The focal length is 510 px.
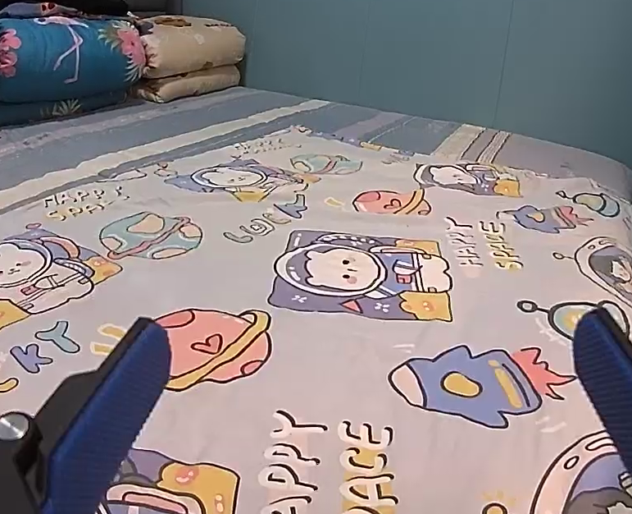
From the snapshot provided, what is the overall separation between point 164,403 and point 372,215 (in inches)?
23.51

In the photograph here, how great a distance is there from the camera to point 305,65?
215.9 centimetres

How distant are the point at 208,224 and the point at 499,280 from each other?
50.3 cm

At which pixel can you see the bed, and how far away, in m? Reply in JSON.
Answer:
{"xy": [240, 278], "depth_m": 0.729}

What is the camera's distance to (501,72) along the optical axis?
1.731 meters

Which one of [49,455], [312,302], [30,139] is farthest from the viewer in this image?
[30,139]

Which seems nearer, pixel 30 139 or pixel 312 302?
pixel 312 302

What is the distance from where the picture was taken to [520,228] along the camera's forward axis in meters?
0.928

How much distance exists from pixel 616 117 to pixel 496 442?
1.592m

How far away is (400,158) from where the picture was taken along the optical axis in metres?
1.334

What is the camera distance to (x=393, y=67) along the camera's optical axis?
1952 millimetres

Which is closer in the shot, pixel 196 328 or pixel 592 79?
pixel 196 328

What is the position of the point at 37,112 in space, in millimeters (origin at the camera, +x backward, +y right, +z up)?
(-1427, -929, 432)

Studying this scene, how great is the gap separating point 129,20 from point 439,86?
1.244m

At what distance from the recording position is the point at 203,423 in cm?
45.9

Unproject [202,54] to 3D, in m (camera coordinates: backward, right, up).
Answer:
(-1.976, -0.499, 0.835)

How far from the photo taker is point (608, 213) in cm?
101.9

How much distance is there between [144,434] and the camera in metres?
0.433
